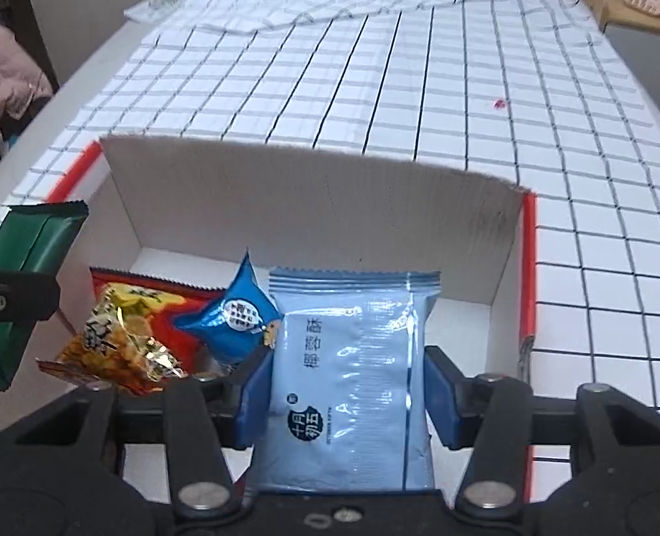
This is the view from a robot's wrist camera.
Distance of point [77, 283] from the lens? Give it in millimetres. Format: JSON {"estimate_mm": 296}
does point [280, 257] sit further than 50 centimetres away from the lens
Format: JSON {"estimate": false}
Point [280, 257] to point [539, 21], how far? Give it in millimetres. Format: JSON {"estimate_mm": 575}
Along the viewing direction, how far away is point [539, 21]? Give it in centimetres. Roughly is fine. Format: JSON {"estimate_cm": 61}
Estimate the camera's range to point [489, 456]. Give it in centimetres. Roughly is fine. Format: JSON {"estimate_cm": 7}
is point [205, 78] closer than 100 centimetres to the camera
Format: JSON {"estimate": true}
